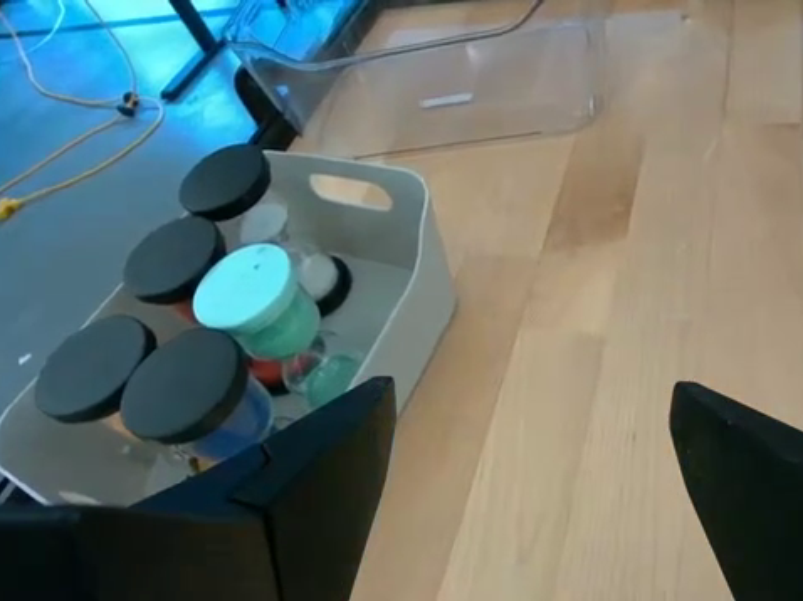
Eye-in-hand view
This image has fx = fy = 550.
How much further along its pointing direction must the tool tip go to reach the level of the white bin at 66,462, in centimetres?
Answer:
11.5 centimetres
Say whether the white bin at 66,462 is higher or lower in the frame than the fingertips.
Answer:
lower
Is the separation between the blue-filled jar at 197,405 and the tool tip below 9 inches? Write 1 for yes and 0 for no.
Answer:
1
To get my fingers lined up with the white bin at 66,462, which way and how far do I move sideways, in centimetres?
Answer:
20.5 centimetres left
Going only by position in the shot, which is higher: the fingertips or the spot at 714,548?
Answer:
the fingertips
